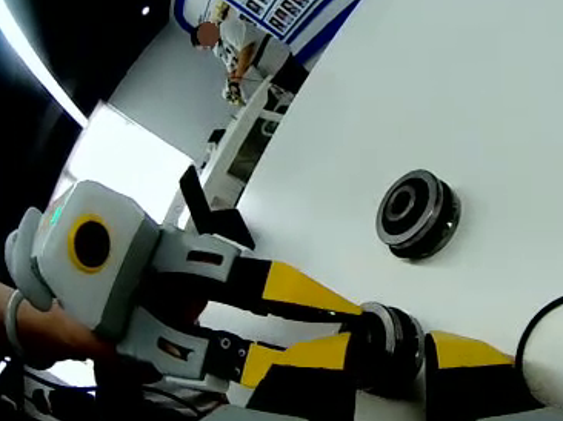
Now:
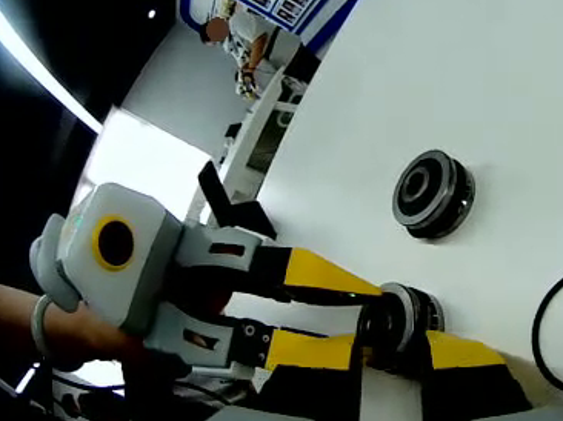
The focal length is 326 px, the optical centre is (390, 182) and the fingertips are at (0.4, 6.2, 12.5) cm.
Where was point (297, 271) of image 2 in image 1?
[276, 285]
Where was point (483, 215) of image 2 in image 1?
[468, 237]
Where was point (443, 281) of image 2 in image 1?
[425, 302]
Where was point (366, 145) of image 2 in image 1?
[351, 161]
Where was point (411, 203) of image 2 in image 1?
[396, 222]
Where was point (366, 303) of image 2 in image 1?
[346, 321]
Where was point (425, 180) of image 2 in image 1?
[411, 200]
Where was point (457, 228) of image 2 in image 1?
[441, 249]
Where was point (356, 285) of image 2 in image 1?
[335, 302]
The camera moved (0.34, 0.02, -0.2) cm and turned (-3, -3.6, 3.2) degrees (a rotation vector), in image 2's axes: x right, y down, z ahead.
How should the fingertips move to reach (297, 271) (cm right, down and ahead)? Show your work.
Same point in image 1: (276, 285)
Lens distortion: too large to triangulate
Depth by eye ≈ 14.5 cm
Right of the camera ≈ -4.4 cm
Down from the camera ≈ 4.2 cm
From the fingertips = (right, down, depth) - fingertips = (-4.4, 4.2, 14.5) - (0.4, 6.2, 12.5) = (-4.8, -2.0, 2.0) cm
Between the fingers? no
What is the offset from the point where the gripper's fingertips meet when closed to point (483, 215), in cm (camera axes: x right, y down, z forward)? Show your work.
Same point in image 1: (468, 237)
Lens distortion: too large to triangulate
Depth by eye ≈ 14.5 cm
Right of the camera ≈ 4.3 cm
Down from the camera ≈ 1.6 cm
From the fingertips = (right, down, depth) - fingertips = (4.3, 1.6, 14.5) - (0.4, 6.2, 12.5) = (3.9, -4.6, 2.0) cm
Between the fingers? no
